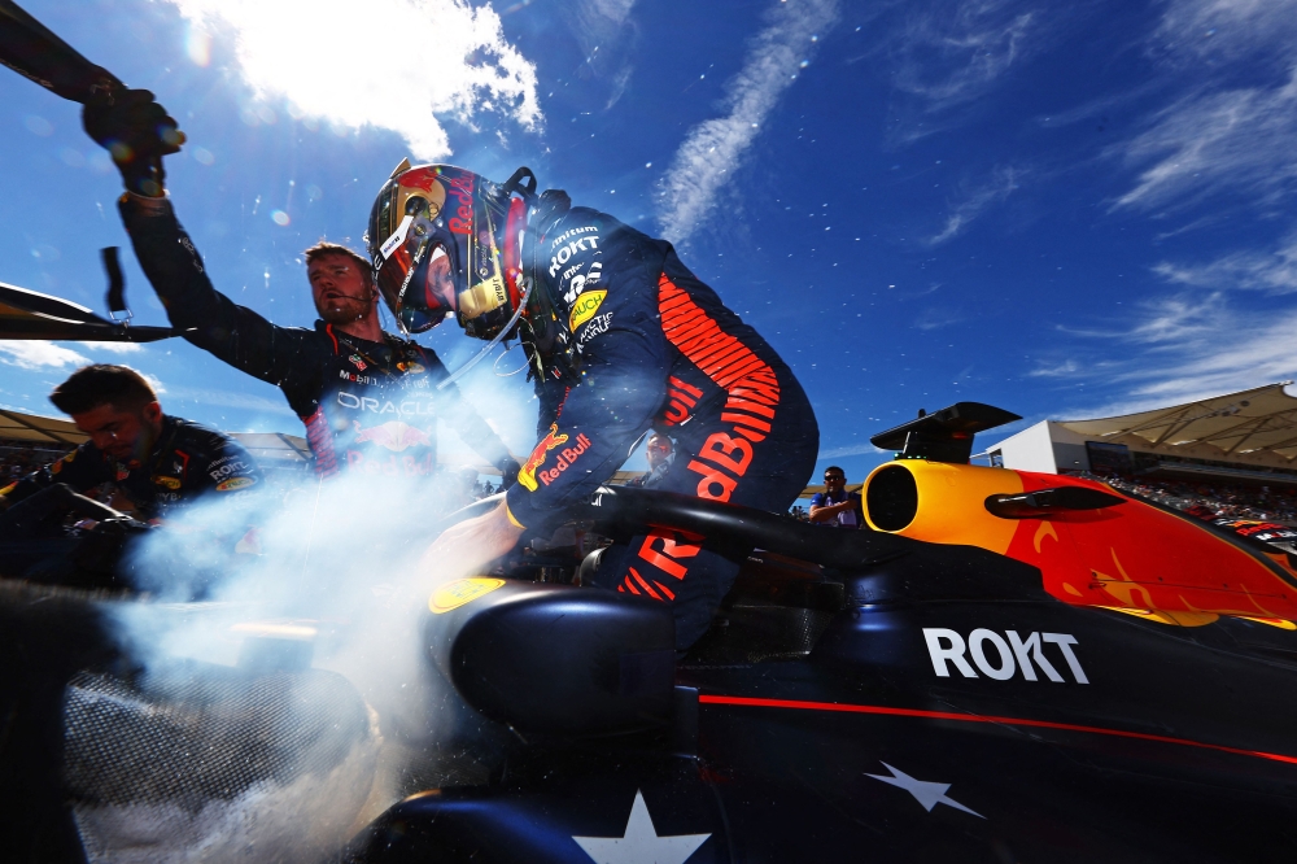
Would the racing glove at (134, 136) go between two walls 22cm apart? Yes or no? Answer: Yes
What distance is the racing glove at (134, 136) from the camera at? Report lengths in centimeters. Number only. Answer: 119.4
